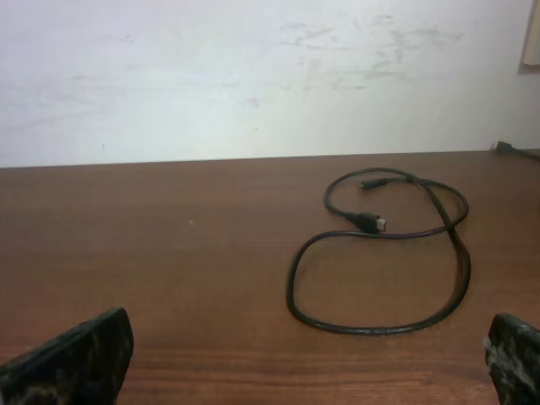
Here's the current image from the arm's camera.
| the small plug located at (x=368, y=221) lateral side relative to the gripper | Right |
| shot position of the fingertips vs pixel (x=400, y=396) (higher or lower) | Higher |
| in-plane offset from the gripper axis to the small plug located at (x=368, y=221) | Right: 6.3 centimeters; down: 12.5 centimeters |
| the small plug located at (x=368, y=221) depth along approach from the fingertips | 30.3 centimeters |
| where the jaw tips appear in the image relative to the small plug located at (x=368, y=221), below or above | Below |
